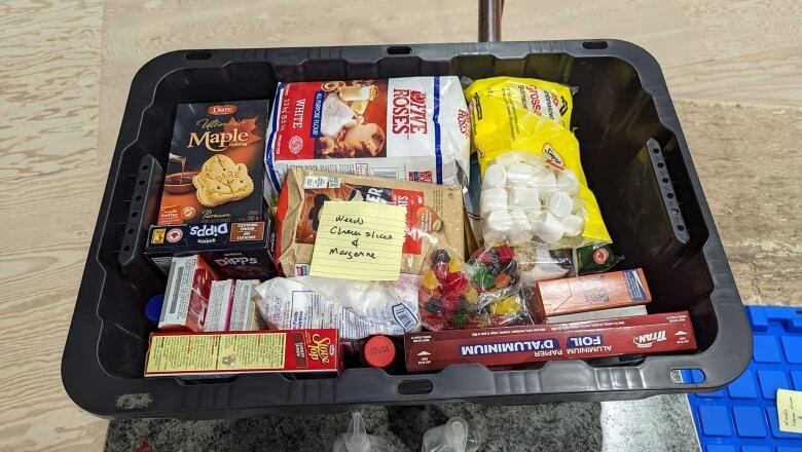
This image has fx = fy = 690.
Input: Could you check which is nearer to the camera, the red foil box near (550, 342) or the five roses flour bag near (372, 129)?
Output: the red foil box
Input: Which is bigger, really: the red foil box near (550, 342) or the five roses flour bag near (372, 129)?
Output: the red foil box
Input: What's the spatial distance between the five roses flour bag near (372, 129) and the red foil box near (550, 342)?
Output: 32.3 cm
